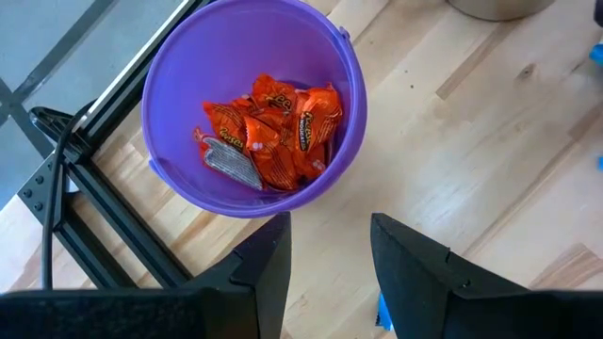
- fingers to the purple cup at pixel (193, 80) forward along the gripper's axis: 15.2 centimetres.
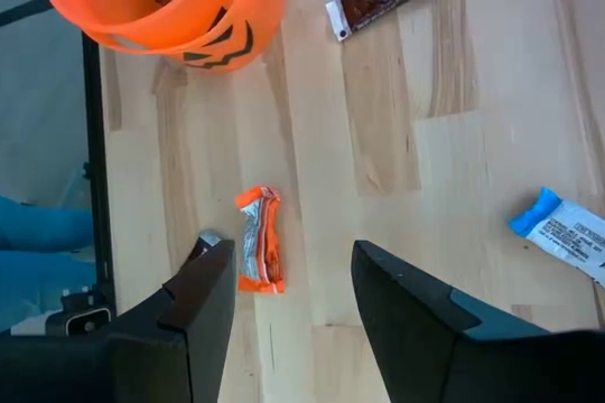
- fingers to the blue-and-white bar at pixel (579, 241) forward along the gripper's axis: 8.9 centimetres.
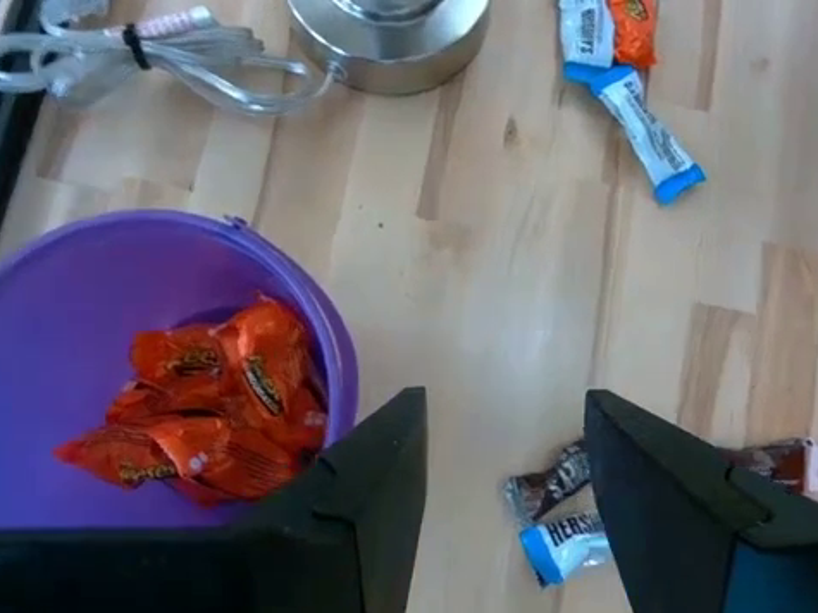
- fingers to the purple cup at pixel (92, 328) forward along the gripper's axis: 14.1 centimetres.
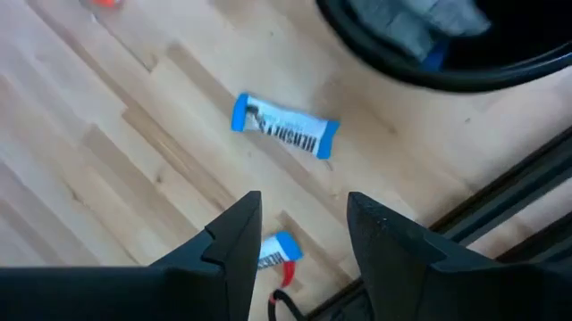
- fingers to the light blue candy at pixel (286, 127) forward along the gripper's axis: 14.0 centimetres.
